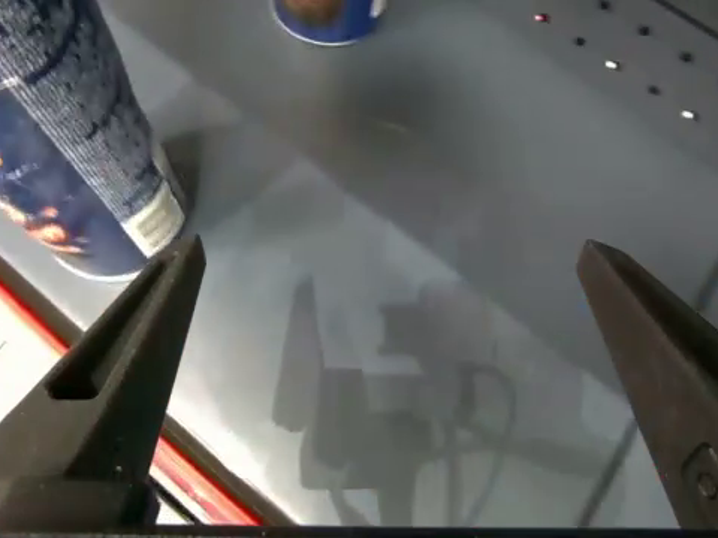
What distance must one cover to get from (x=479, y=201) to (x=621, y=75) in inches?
4.77

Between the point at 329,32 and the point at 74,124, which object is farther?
the point at 329,32

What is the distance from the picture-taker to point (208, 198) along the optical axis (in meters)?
0.26

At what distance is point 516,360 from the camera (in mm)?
247

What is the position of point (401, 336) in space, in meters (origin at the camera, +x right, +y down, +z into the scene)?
(0.021, 0.034, 0.244)

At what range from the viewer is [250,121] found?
0.916 feet

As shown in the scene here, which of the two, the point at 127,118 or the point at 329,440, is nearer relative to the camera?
the point at 127,118

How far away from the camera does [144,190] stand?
19.7cm

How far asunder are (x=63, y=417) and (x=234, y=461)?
15.4 cm

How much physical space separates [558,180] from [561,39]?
8.9cm

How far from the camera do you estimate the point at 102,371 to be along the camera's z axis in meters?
0.08

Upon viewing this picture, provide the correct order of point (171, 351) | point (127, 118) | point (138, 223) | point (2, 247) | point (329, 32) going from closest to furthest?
point (171, 351) < point (127, 118) < point (138, 223) < point (2, 247) < point (329, 32)

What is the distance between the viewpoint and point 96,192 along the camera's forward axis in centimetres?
17.7

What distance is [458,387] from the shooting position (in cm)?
23.8

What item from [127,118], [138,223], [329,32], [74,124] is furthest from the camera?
[329,32]

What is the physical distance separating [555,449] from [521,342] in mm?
52

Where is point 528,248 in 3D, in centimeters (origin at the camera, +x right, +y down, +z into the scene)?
(9.5, -1.1, 27.3)

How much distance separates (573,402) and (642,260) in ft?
0.32

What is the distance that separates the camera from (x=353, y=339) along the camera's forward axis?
0.24 meters

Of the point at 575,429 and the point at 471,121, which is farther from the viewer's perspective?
the point at 471,121

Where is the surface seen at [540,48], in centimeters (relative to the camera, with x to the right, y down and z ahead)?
(11.7, -14.2, 31.5)

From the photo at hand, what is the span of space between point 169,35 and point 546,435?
307mm

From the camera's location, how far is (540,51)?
0.32m
